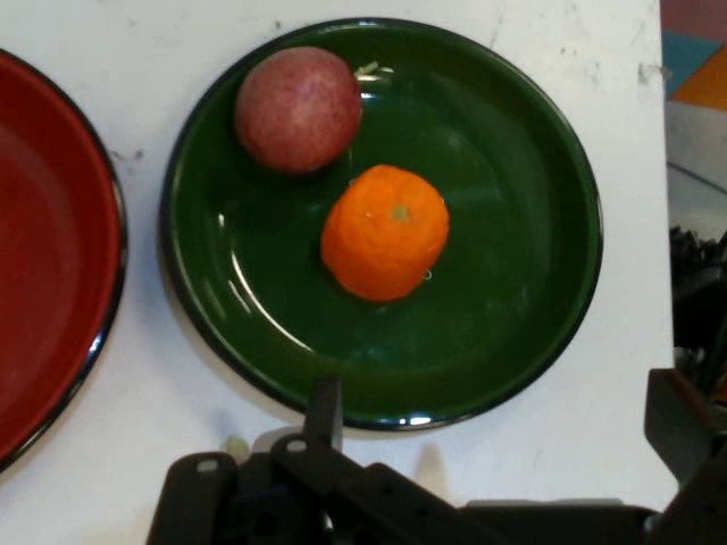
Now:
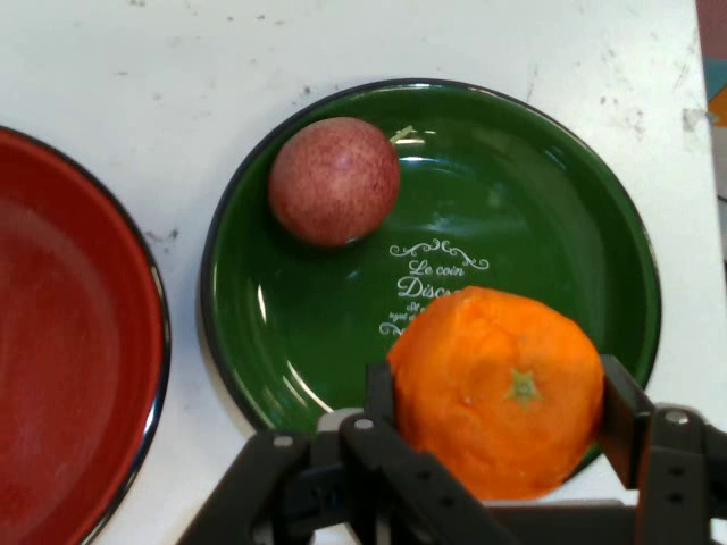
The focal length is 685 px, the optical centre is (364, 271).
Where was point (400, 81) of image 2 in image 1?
[368, 19]
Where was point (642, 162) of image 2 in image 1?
[596, 113]
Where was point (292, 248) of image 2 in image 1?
[254, 175]
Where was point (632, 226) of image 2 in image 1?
[580, 169]
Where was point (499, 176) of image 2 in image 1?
[459, 117]
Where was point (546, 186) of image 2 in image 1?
[503, 129]
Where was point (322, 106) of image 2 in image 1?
[290, 38]
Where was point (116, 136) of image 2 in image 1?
[84, 57]
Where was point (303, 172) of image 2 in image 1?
[266, 95]
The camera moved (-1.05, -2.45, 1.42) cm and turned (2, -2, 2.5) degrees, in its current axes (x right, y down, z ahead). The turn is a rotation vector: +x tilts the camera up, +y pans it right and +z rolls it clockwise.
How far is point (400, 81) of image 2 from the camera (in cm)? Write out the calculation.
Same point in image 1: (368, 19)
Lens distortion: small
Corrected for the turn = (368, 19) rotated by (-2, 2, -2.5) degrees = (381, 45)
Parallax in y = 45 − 81 = -36 px
Pixels from centre = 45 − 271 = -226 px
Depth = (focal length × move down − pixels from centre × move ahead) ÷ parallax = (685 × (-2.45) − (-226) × 1.42) ÷ (-36) = (-1678.25 − (-320.92)) ÷ (-36) = -1357.33 ÷ (-36) = 37.7 cm
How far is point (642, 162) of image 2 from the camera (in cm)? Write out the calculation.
Same point in image 1: (596, 113)
Lens distortion: small
Corrected for the turn = (596, 113) rotated by (-2, 2, -2.5) degrees = (614, 126)
Parallax in y = 126 − 162 = -36 px
Pixels from centre = 126 − 271 = -145 px
Depth = (focal length × move down − pixels from centre × move ahead) ÷ parallax = (685 × (-2.45) − (-145) × 1.42) ÷ (-36) = (-1678.25 − (-205.9)) ÷ (-36) = -1472.35 ÷ (-36) = 40.9 cm
